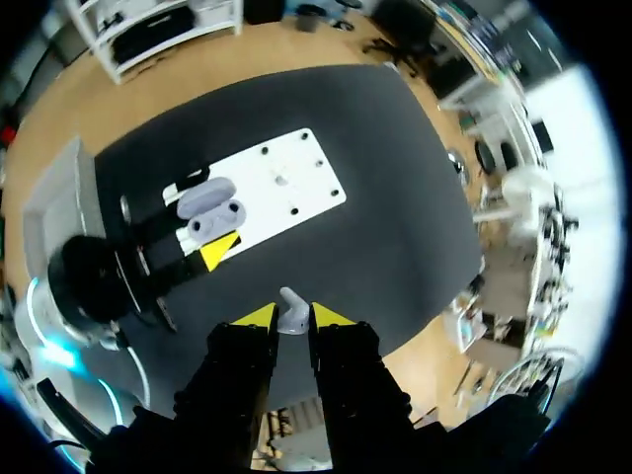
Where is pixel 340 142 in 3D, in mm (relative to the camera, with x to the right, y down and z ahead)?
(76, -174, 385)

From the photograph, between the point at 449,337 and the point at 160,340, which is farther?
the point at 449,337

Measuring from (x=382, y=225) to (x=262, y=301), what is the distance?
264 millimetres

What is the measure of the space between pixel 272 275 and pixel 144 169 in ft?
1.05

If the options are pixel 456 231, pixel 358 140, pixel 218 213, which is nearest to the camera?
pixel 218 213

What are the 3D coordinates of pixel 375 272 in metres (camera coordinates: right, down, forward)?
(0.141, 0.079, 0.378)

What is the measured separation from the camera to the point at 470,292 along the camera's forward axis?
0.93 meters

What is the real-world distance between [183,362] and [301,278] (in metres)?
0.29

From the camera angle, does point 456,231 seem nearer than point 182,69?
Yes

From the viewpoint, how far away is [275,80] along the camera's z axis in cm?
37.2

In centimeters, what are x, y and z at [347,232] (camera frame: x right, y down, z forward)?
(8.1, 0.4, 37.2)

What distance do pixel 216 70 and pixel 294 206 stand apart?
4.954 ft

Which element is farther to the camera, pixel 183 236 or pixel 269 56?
pixel 269 56

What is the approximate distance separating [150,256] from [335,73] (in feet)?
1.86

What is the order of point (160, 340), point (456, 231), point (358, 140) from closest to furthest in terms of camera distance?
point (160, 340)
point (358, 140)
point (456, 231)

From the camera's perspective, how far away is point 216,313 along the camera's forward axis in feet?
1.04

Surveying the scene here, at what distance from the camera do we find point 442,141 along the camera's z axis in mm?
1392

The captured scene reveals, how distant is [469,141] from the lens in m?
1.50

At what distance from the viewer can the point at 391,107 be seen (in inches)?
16.76

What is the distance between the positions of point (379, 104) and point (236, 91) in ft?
1.10

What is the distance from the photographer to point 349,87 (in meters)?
0.41

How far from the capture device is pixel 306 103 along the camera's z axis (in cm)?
38.0

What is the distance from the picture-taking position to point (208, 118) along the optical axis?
13.38 inches
